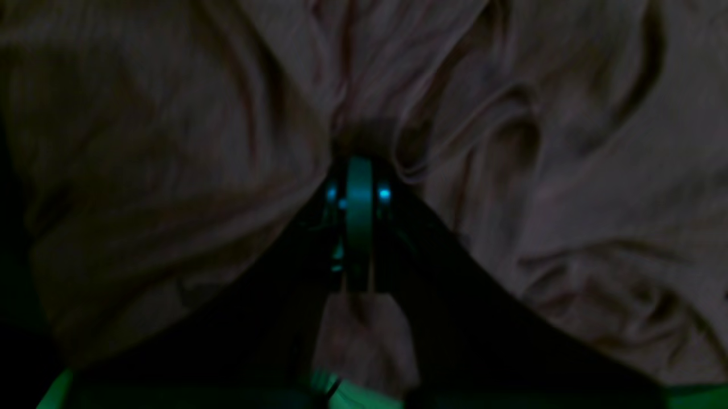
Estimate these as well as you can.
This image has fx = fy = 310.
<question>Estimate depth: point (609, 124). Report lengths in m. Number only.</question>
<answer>0.117</answer>
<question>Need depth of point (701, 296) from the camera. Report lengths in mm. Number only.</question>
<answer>140</answer>
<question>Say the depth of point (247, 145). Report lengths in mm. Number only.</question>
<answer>130</answer>
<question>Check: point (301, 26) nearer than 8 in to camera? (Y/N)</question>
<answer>Y</answer>
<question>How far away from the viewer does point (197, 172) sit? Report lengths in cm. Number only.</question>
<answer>13.4</answer>
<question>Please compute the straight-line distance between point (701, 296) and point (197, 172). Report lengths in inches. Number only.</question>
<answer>9.2</answer>
